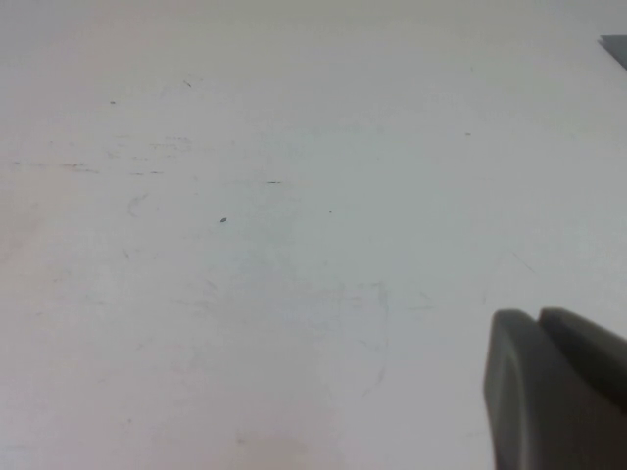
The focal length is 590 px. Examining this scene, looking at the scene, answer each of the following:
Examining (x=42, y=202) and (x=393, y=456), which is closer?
(x=393, y=456)

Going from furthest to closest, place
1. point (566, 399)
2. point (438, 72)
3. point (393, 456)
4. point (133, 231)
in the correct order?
point (438, 72) → point (133, 231) → point (393, 456) → point (566, 399)

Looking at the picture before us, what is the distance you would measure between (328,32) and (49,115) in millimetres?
274

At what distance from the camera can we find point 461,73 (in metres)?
0.521

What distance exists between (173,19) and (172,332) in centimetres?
41.6

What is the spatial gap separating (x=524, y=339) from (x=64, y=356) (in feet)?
0.830

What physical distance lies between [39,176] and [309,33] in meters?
0.303

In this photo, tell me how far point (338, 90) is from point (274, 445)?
327 millimetres

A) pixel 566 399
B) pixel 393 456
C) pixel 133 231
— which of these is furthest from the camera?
pixel 133 231

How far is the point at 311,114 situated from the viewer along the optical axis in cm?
46.9

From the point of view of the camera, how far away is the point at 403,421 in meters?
0.265

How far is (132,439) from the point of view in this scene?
0.261 m

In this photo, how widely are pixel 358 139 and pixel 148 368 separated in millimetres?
235

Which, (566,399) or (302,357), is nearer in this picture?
(566,399)

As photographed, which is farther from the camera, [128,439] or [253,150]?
[253,150]

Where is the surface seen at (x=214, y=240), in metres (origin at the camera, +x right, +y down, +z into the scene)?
(-0.058, -0.004, 0.355)

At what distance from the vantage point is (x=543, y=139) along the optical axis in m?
0.440

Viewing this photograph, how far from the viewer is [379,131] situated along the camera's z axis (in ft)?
1.475

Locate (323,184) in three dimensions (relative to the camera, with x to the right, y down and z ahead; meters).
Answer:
(0.008, -0.042, 0.398)

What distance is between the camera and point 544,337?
99 millimetres

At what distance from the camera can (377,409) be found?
0.884ft

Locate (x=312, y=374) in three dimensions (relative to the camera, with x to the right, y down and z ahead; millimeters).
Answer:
(0, 61, 284)

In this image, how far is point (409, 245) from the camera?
35.3 centimetres
